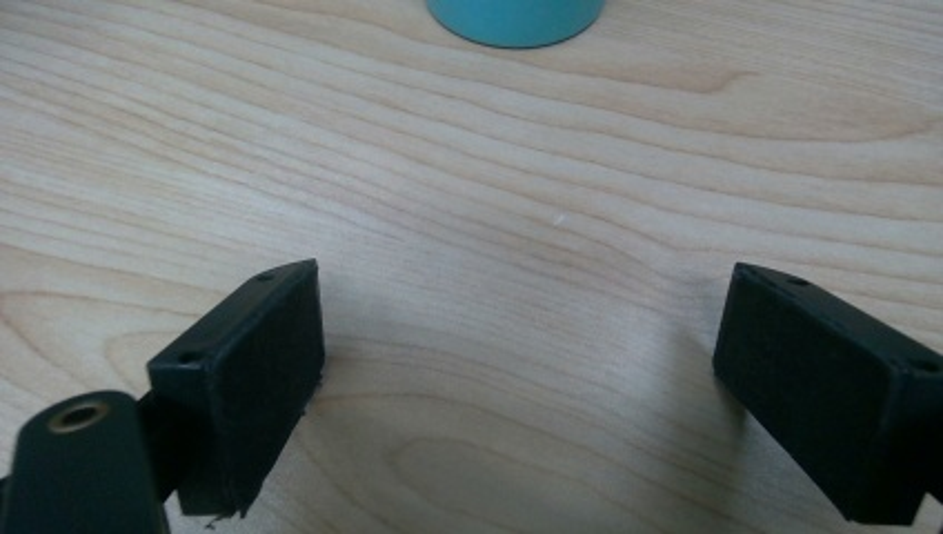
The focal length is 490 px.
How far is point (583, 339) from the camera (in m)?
0.101
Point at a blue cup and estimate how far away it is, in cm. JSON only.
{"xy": [499, 23], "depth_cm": 13.6}
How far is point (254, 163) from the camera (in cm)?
12.4
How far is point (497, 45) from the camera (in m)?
0.143
